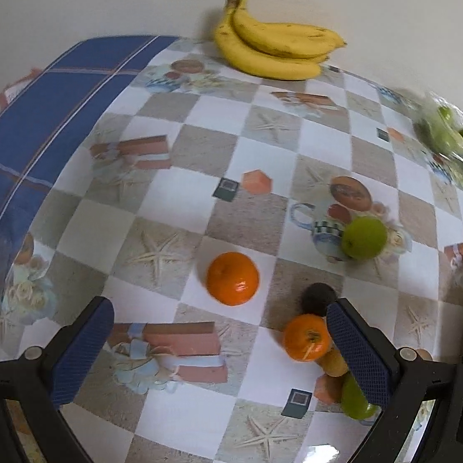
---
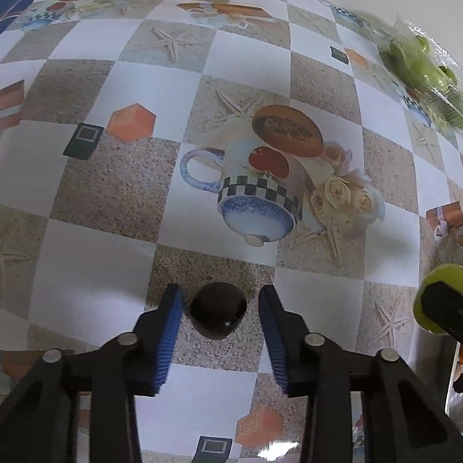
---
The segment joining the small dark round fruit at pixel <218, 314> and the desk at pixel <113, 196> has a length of 83 millimeters.
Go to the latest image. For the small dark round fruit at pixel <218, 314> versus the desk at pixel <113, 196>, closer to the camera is the small dark round fruit.
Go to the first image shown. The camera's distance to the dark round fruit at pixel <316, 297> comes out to 179 millimeters.
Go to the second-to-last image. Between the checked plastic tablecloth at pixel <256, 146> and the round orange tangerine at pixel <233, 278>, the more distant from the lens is the checked plastic tablecloth.
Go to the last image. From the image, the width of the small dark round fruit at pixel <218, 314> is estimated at 24 millimeters.
